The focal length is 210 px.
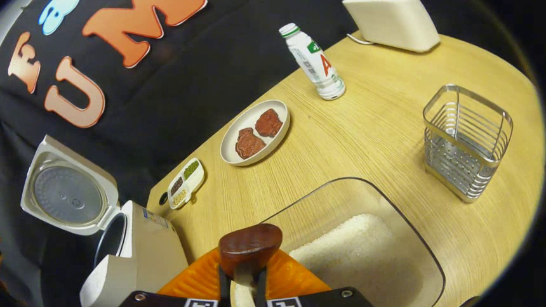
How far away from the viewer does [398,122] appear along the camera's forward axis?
0.28m

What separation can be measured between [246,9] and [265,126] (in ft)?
1.41

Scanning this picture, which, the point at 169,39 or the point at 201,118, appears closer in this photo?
the point at 169,39

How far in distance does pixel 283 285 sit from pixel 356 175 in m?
0.22

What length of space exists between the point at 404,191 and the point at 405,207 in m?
0.02

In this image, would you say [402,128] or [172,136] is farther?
[172,136]

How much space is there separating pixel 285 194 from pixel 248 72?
1.604 ft

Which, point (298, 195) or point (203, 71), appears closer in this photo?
point (298, 195)

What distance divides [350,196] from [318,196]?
49 mm

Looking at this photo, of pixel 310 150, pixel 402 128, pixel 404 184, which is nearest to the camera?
pixel 404 184

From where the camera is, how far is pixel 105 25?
0.35 m

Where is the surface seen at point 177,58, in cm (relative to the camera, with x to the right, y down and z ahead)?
(-28.8, -34.5, 52.8)

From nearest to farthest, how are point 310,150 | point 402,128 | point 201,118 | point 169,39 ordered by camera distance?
point 402,128, point 310,150, point 169,39, point 201,118

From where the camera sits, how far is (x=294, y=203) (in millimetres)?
305

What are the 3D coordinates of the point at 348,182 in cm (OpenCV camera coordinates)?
(10.8, 4.5, 27.2)

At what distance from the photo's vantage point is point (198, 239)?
1.235 feet

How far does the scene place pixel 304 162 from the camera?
35.1cm

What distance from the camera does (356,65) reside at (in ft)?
1.43

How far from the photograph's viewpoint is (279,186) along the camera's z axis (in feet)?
1.15

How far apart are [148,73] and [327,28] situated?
628mm

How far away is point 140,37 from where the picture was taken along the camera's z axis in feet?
1.43

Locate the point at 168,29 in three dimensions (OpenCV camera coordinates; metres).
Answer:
(-0.296, -0.436, 0.452)

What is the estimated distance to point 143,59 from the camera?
1.612ft
